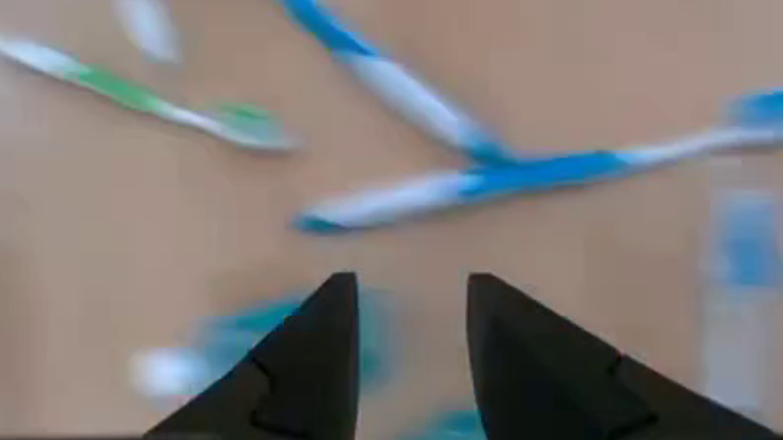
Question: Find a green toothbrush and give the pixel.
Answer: column 137, row 93

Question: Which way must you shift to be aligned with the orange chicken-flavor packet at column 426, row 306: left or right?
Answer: I'd need a view that shows the orange chicken-flavor packet, and this one doesn't.

